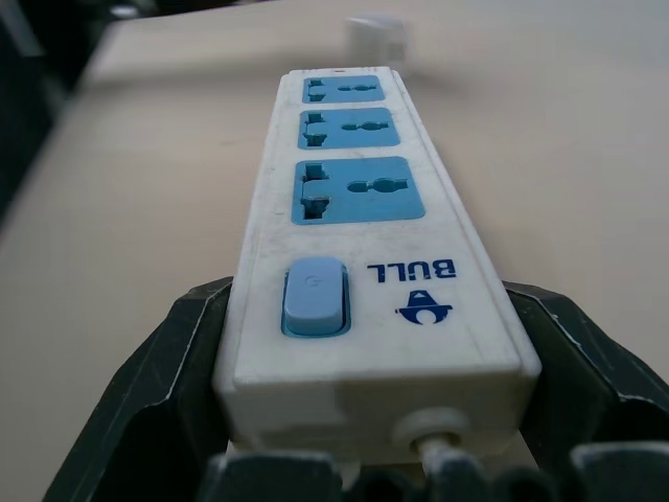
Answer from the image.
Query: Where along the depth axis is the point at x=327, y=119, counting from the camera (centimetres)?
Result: About 14.6 cm from the camera.
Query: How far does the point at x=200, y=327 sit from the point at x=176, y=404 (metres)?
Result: Looks like 0.015 m.
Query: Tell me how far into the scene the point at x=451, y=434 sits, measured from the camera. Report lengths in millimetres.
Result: I'd say 71 mm.
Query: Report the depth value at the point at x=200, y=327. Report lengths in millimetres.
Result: 69 mm or so.
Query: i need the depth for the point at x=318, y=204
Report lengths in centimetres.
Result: 10.5 cm or so.
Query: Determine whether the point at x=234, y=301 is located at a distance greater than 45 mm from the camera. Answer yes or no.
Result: yes
